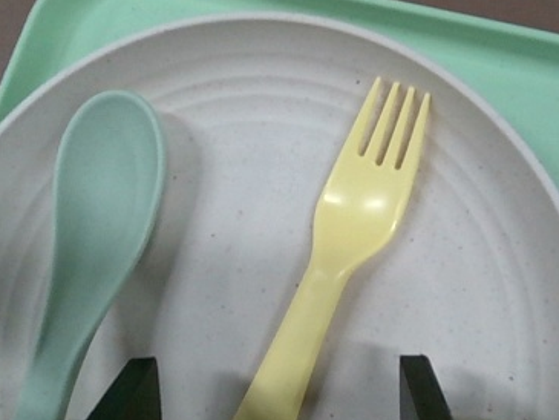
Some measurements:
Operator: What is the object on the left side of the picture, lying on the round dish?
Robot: A pale green spoon
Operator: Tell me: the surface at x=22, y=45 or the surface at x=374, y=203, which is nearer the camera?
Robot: surface at x=374, y=203
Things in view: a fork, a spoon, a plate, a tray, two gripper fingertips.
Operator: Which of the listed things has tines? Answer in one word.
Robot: Fork
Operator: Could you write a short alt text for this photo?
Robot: Pastel cutlery rests on a speckled, light-coloured plate set on a mint green tray, with dark gripper tips at the bottom edge.
